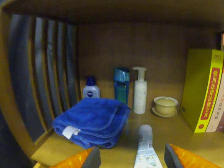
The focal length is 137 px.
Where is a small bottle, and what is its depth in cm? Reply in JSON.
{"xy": [91, 88], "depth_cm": 49.8}
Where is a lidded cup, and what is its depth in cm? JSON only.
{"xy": [166, 106], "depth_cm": 45.4}
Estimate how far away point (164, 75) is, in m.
0.498
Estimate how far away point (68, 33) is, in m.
0.409
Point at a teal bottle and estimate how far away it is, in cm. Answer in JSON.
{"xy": [120, 84], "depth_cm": 47.7}
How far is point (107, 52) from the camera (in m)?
0.489
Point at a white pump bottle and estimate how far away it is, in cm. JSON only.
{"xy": [140, 90], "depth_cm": 48.5}
